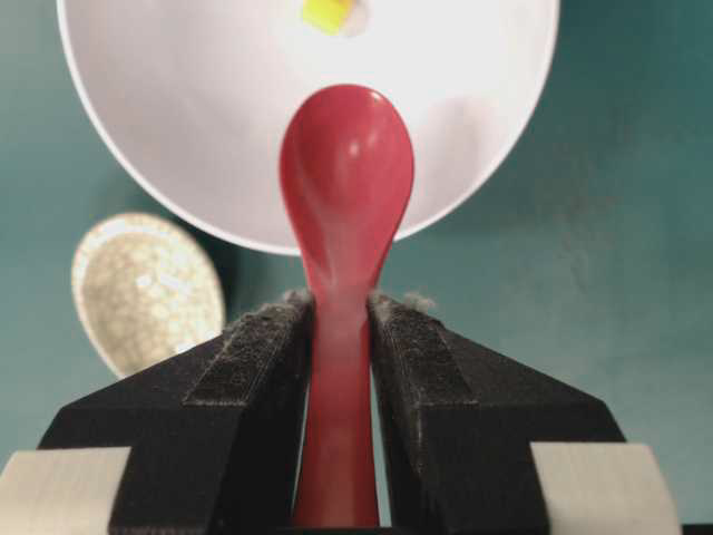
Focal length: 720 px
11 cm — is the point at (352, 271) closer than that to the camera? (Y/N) N
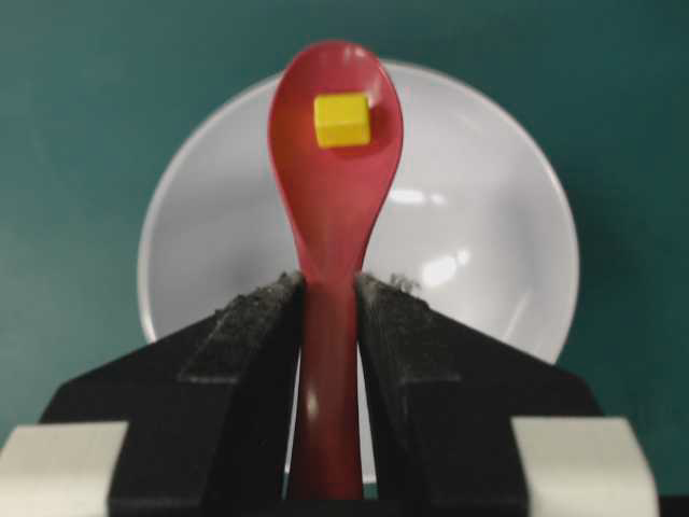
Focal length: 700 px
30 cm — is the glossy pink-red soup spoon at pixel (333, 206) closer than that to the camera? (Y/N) Y
